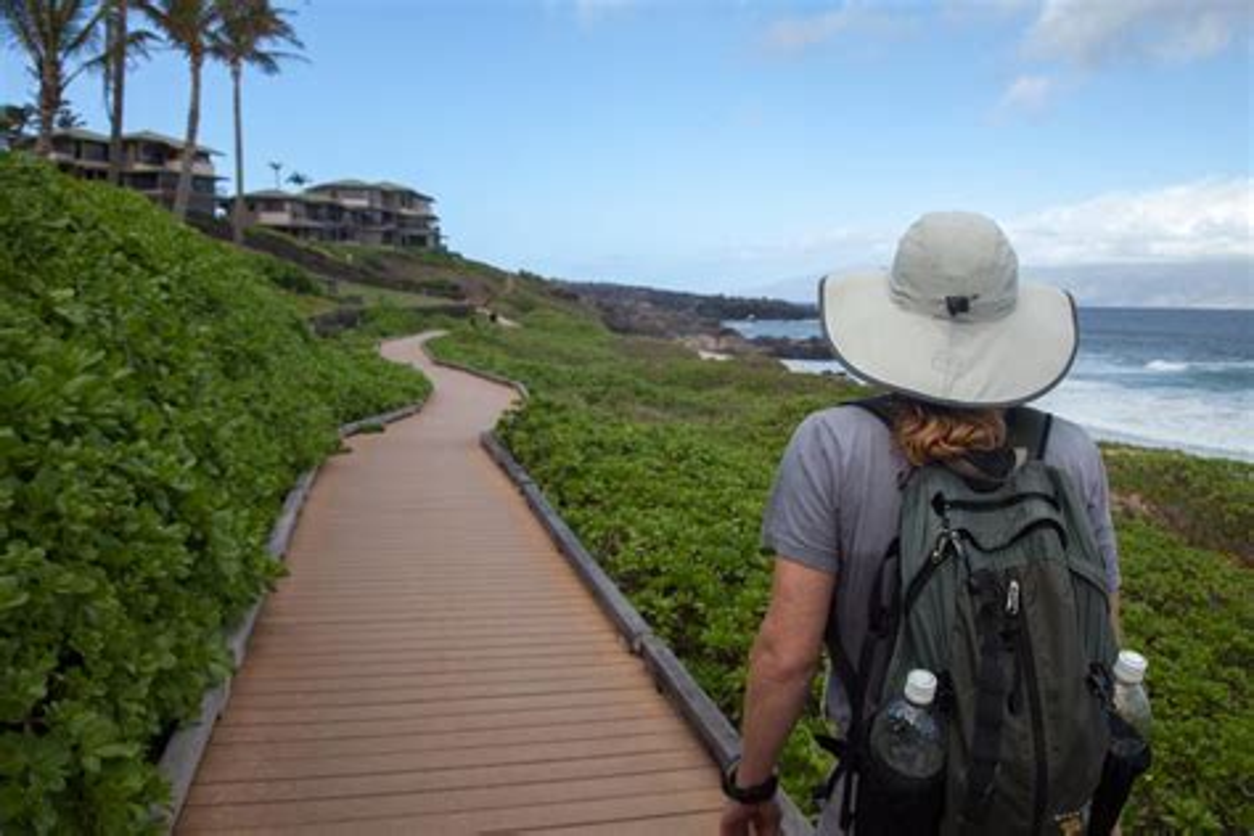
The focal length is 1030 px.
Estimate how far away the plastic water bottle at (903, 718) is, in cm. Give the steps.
Opposite edges: (912, 669), (920, 780)
Physical span ≈ 18.6 cm
Apparent span = √((920 − 912)² + (780 − 669)²) = 111 px
Depth = focal length × physical span ÷ apparent span = 1030 × 18.6 ÷ 111 = 172.6 cm
